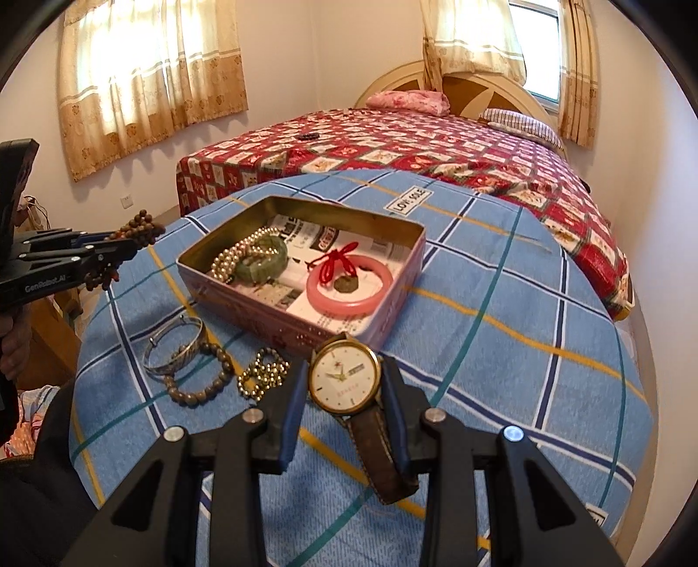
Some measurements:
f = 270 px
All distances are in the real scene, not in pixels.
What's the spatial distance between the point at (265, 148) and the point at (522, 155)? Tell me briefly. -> It's about 98.3 cm.
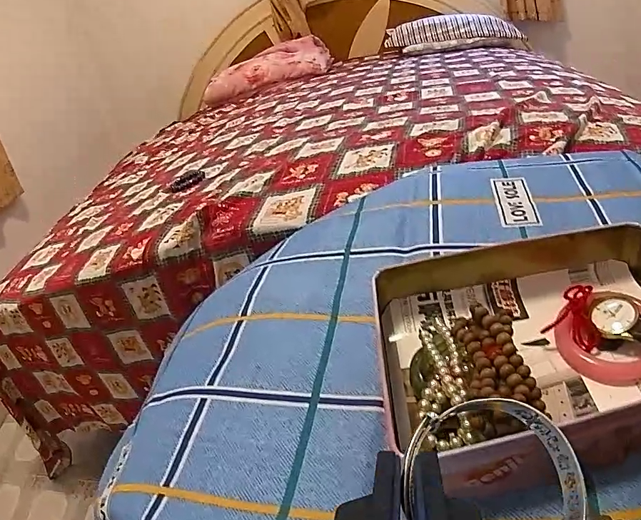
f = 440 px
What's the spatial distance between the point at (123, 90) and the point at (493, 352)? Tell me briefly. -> It's about 289.0 cm.
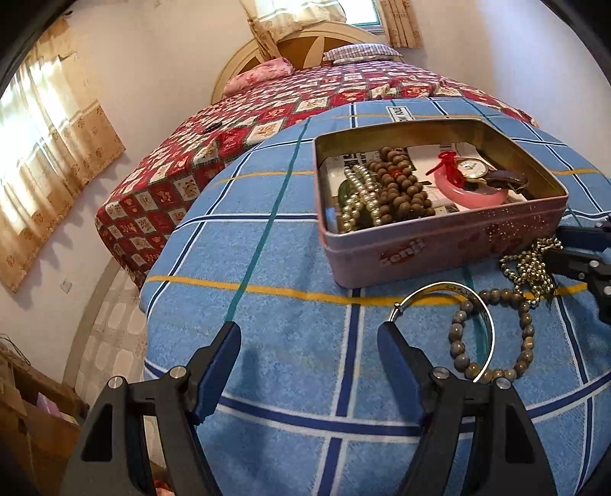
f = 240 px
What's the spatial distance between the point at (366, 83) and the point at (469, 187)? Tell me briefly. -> It's about 70.0 cm.
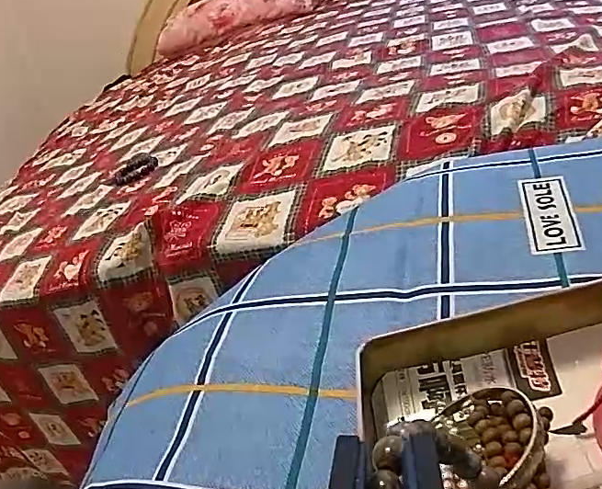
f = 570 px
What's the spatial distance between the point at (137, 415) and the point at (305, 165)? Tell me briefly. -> It's about 35.6 cm.
